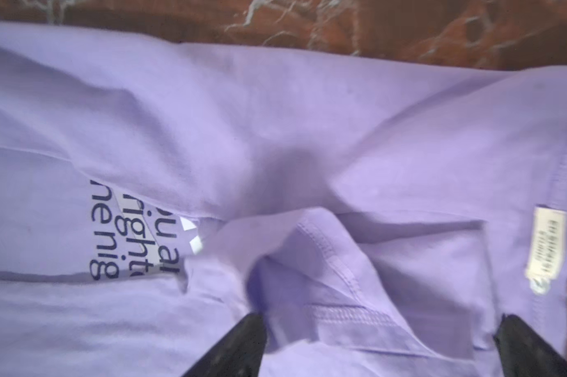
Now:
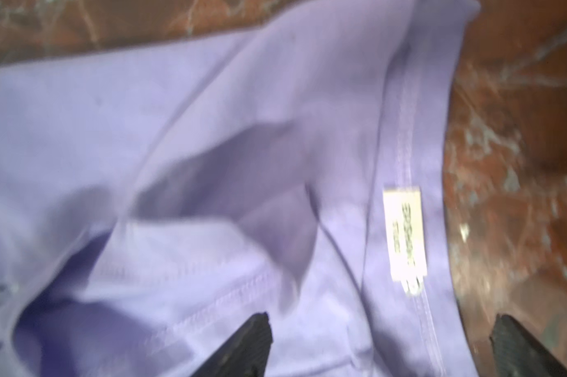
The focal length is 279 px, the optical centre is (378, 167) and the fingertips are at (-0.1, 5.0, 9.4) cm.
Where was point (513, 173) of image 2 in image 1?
out of view
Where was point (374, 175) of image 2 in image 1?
[537, 193]
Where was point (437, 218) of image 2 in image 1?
out of view
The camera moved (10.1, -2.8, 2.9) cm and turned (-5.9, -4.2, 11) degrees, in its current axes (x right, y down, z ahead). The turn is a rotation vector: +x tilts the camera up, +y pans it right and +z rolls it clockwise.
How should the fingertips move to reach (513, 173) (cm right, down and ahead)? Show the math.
In image 1: out of view, so can't triangulate
Depth ≈ 11.7 cm
Right of the camera = (x - centre x) * depth / focal length = (513 - 378) * 11.7 / 279 = 5.7 cm
Down from the camera = (y - centre y) * depth / focal length = (173 - 167) * 11.7 / 279 = 0.3 cm
From the fingertips = (right, down, depth) - fingertips = (5.7, 0.3, 11.7) - (-0.1, 5.0, 9.4) = (5.8, -4.7, 2.3) cm
Is that point where the fingertips would close? no
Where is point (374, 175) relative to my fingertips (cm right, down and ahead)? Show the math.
In image 1: (537, 193)
Lens distortion: small
Without the rotation = (537, 193) rotated by (5.9, 4.2, -11) degrees = (565, 131)
Parallax in x = 565 - 374 = 191 px
Pixels from centre = 565 - 378 = 187 px
Depth = (focal length * move right - pixels from centre * move ahead) / parallax = (279 * 10.1 - 187 * 2.9) / 191 = (2817.9 - 542.3) / 191 = 2275.6 / 191 = 11.9 cm
Right of the camera = (x - centre x) * depth / focal length = (374 - 378) * 11.9 / 279 = -0.2 cm
Down from the camera = (y - centre y) * depth / focal length = (175 - 167) * 11.9 / 279 = 0.3 cm
From the fingertips = (right, down, depth) - fingertips = (-0.2, 0.3, 11.9) - (-0.1, 5.0, 9.4) = (-0.1, -4.7, 2.5) cm
Is that point where the fingertips would close? no
